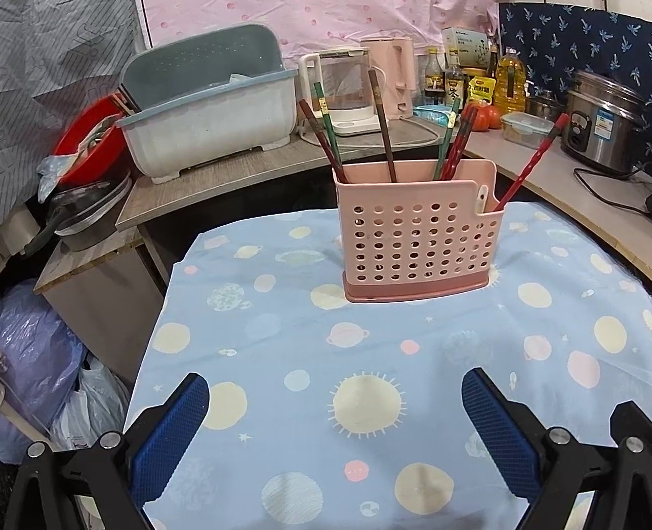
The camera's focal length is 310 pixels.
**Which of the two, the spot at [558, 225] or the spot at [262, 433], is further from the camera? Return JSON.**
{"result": "spot at [558, 225]"}

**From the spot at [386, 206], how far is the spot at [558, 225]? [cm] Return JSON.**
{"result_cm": 39.9}

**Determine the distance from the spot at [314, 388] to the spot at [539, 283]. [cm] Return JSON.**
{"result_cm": 31.5}

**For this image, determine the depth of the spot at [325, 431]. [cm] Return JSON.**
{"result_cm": 24.1}

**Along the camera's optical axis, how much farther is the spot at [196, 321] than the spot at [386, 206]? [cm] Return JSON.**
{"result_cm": 7.2}

